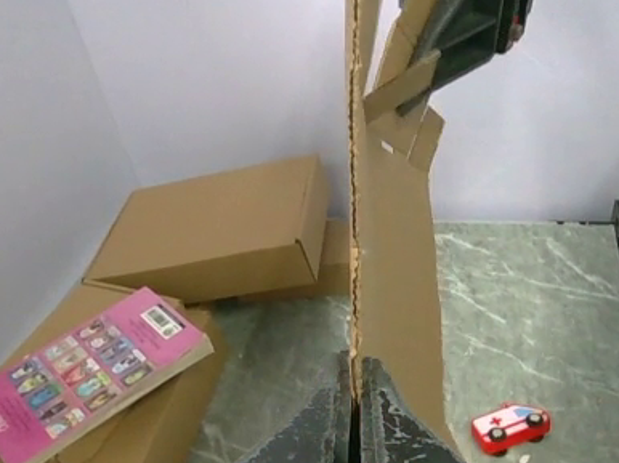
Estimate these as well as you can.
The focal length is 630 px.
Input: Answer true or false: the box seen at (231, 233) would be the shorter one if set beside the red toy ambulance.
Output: false
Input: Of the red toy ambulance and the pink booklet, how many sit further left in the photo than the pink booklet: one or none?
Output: none
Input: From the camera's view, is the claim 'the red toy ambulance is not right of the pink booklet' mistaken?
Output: yes
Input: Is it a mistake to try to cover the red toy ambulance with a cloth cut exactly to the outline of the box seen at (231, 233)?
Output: no
